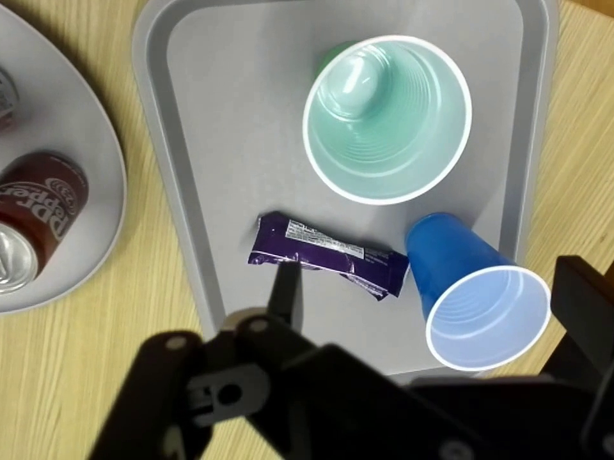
(1) What distance separates the green cup at (387, 121) from the camera (millimetres)? Format: JSON
Solution: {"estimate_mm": 343}
(2) For the upright blue cup at (454, 262) and the purple wrapped bar at (326, 252), which is farther from the camera? Format: JSON
Solution: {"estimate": "purple wrapped bar"}
(3) Estimate the real-world distance between the purple wrapped bar at (326, 252) and the green cup at (387, 121). Answer in millimetres. Format: JSON
Solution: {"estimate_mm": 118}
(4) Is the point at (81, 416) further away from the camera than the grey tray at (227, 140)? Format: JSON
Solution: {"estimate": true}
(5) Determine the distance from the upright blue cup at (454, 262) to the grey tray at (227, 140). Answer in millimetres. Format: JSON
Solution: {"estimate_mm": 196}
(6) Please give distance of the point at (81, 416) from the point at (479, 267). Answer in millimetres. Format: JSON
Solution: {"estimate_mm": 426}
(7) How distant is the point at (259, 396) from the point at (130, 77) (millimetres)? Format: JSON
Solution: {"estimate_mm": 302}
